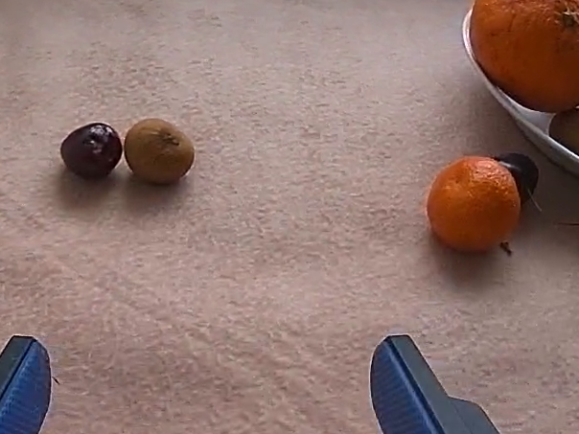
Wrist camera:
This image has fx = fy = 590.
* **object width the brown fruit at (161, 154):** 1.0 inches
* **Euclidean distance the brown fruit at (161, 154) to the dark red fruit at (91, 149):** 1.1 inches
* **depth reading for the dark red fruit at (91, 149):** 8.8 inches
